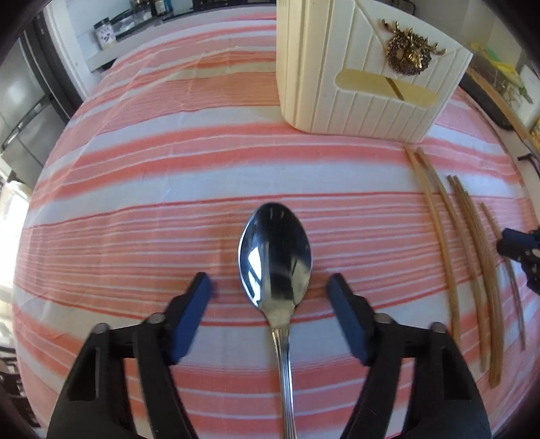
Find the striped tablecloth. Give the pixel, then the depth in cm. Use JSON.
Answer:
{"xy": [151, 169], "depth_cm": 14.9}

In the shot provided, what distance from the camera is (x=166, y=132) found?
0.544 feet

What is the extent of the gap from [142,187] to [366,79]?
187mm

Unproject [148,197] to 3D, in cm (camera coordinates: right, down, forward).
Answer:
(-9.1, -2.0, 13.9)

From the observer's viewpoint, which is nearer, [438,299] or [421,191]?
[438,299]

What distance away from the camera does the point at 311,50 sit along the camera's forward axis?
0.315ft

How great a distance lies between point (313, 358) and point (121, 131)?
10.61 inches

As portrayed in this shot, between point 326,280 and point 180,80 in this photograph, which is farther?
point 180,80

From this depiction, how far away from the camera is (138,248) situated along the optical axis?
124 mm

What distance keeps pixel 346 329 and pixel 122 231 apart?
0.158m

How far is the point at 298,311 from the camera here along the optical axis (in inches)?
4.31

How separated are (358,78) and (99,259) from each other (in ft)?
0.763

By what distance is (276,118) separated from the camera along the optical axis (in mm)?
170

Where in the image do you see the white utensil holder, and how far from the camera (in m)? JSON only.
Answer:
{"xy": [364, 74], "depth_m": 0.105}

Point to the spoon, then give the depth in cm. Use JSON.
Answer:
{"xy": [275, 251], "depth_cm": 10.1}

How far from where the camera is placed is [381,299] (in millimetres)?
110

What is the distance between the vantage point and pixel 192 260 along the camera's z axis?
12.2cm

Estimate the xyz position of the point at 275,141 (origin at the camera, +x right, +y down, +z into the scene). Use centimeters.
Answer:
(0.6, -6.5, 15.7)

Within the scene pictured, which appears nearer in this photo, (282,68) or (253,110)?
(282,68)

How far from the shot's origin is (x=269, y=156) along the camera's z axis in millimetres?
152
